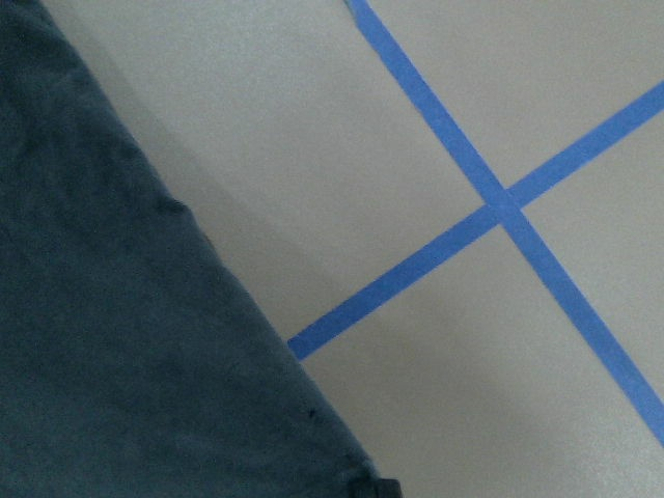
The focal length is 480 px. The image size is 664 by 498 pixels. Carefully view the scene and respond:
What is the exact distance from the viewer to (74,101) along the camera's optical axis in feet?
0.664

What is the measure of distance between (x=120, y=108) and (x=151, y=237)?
2.54 inches

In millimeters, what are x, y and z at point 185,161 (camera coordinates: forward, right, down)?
(211, -65, -38)

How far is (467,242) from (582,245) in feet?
0.154

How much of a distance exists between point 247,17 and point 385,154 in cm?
8.9

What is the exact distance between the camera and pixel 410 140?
0.206 metres

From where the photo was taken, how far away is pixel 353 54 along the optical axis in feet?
0.692

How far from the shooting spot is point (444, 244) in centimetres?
20.1

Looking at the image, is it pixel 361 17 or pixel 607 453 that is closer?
pixel 607 453

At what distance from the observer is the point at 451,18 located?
21.0 cm

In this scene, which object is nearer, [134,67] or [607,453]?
[607,453]

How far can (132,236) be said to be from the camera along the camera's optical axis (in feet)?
0.645

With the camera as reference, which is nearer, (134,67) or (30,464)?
(30,464)

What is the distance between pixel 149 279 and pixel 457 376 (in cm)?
13.1

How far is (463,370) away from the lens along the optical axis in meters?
0.196

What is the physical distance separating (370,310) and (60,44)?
0.176 meters

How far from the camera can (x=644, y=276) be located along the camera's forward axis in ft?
0.641

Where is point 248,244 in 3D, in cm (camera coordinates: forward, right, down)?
(20.6, -3.6, -0.1)

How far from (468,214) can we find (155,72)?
0.152 meters

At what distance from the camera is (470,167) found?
20.3 cm

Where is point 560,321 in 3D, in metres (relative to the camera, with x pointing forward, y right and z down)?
(0.195, 0.093, 0.030)
